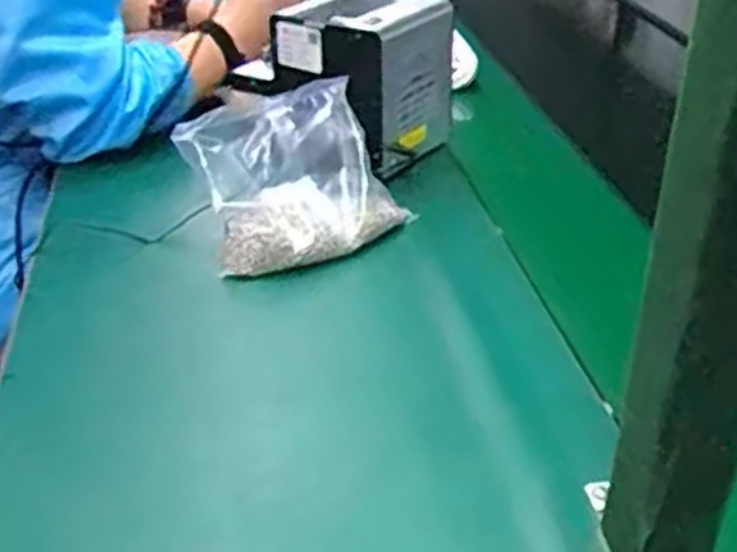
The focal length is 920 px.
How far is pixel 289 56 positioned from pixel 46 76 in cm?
23.2

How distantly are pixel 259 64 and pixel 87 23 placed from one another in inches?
6.95

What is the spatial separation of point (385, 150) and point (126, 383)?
0.34 m

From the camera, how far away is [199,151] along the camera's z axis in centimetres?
73.8

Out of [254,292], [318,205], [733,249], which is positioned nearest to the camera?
[733,249]

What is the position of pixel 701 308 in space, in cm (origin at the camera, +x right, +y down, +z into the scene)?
(14.0, 1.3, 38.7)

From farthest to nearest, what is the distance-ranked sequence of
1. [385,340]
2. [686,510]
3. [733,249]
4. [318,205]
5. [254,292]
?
[318,205] > [254,292] > [385,340] > [686,510] > [733,249]

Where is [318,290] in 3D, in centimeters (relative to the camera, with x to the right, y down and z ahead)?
(-3.9, 1.1, 71.9)

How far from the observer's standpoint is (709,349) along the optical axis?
0.40m

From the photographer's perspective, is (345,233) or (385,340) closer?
(385,340)

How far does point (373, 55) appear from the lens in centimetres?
80.8

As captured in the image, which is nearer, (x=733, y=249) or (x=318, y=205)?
(x=733, y=249)

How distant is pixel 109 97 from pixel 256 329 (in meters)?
0.35

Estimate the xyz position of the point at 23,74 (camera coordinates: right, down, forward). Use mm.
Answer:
(-332, -194, 878)

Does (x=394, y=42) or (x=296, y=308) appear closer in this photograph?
(x=296, y=308)

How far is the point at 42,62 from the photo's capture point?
34.09 inches

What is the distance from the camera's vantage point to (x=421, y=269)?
75.0 centimetres

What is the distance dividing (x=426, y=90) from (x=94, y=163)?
354mm

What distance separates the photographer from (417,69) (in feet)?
2.82

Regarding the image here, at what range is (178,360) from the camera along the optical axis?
2.201 ft

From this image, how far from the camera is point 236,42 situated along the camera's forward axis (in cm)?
109.8

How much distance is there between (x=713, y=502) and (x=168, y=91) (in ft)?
2.35

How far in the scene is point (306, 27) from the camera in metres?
0.85
